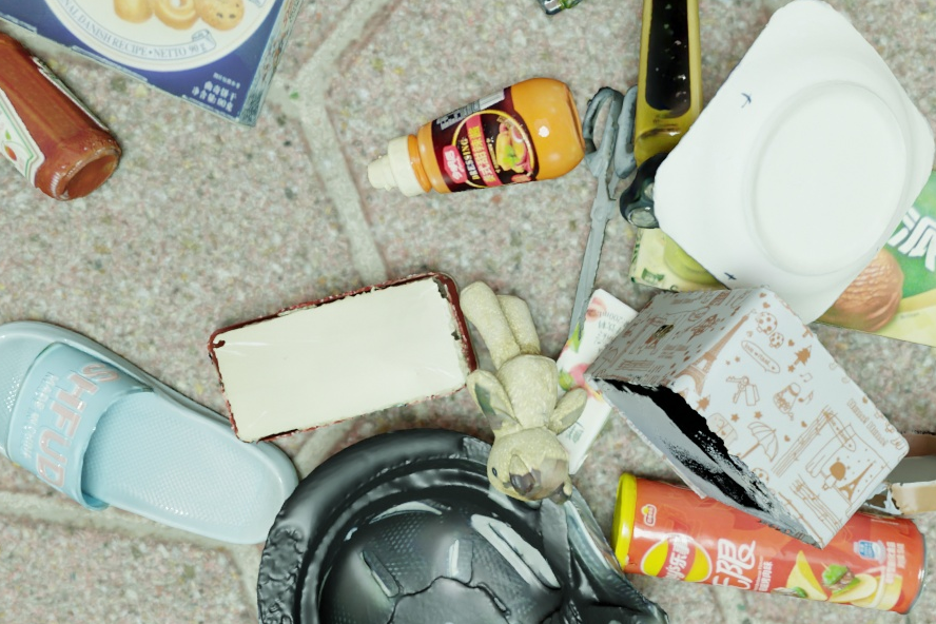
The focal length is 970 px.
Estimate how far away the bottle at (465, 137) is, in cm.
65.6
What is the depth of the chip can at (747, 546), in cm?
69.0
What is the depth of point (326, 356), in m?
0.62
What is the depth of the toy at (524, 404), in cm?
62.4
